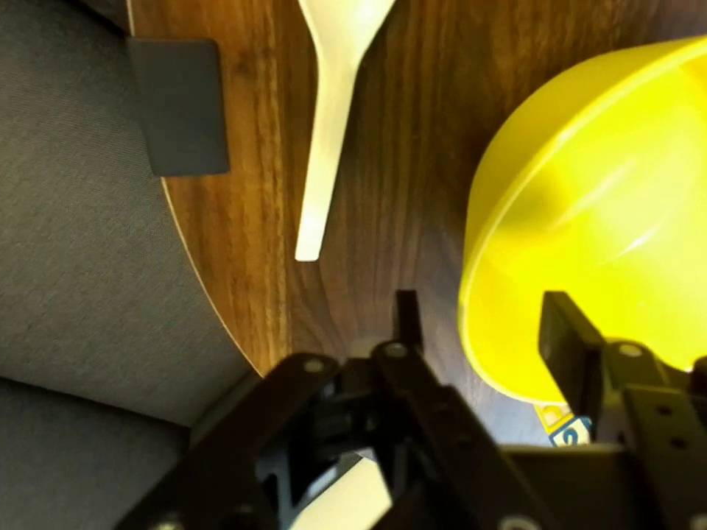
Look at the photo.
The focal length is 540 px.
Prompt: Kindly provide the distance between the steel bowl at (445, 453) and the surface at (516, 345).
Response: not in view

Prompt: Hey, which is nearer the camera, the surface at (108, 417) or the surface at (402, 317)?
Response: the surface at (402, 317)

